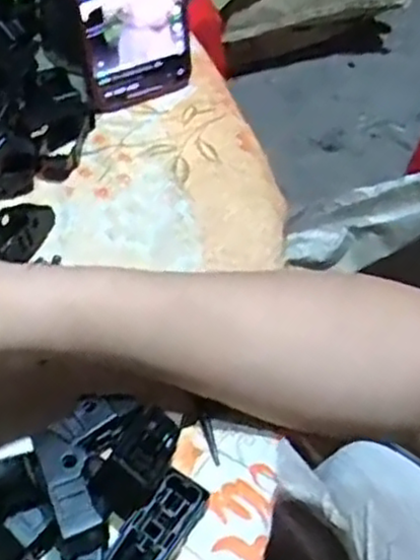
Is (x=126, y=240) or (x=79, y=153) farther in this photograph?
(x=79, y=153)

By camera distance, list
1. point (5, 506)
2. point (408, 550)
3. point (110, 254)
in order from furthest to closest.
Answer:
point (408, 550) → point (110, 254) → point (5, 506)

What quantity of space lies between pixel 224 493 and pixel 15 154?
0.779 ft

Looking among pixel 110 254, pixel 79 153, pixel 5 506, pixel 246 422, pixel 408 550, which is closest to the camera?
pixel 5 506

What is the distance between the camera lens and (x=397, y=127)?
1789mm

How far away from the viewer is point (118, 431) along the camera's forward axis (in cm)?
32.0

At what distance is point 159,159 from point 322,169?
142.8 centimetres

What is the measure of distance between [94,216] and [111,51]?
12.0cm

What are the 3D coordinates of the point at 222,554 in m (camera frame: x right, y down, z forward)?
(0.005, 0.114, 0.302)

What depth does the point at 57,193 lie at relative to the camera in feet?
1.42

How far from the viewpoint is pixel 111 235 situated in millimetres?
410

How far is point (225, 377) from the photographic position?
0.31 meters

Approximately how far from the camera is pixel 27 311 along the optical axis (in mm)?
266

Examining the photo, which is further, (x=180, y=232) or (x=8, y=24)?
(x=8, y=24)

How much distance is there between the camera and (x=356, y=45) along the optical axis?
202.4cm

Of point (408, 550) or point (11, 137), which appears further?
point (408, 550)

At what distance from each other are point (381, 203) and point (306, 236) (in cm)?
10.2

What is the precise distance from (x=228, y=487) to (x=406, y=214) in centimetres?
66.0

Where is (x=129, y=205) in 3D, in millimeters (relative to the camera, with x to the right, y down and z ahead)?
(-49, -45, 426)

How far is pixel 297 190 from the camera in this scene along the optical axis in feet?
6.30

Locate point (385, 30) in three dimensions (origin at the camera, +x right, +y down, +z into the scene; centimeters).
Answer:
(47.6, -68.1, 197.7)

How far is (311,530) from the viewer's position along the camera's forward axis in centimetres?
57.9

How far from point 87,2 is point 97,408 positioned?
0.26 meters
